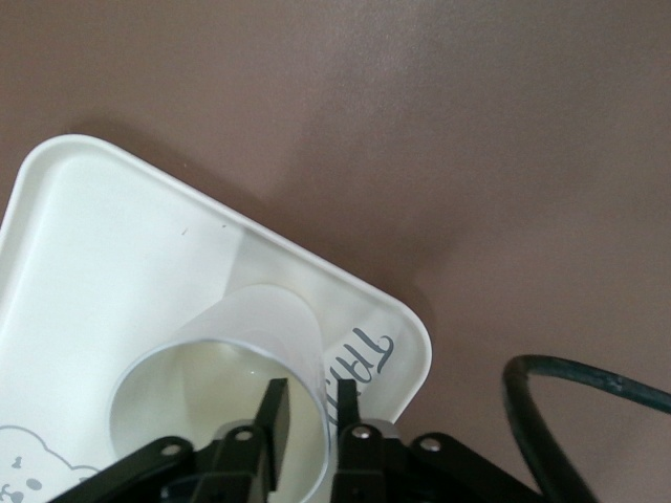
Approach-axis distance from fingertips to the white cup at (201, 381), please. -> 2.6 cm
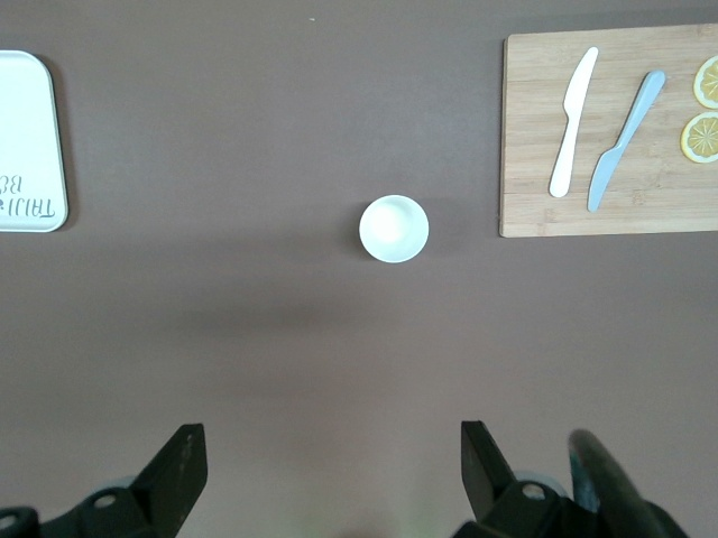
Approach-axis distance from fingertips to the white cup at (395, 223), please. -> 39.7 cm
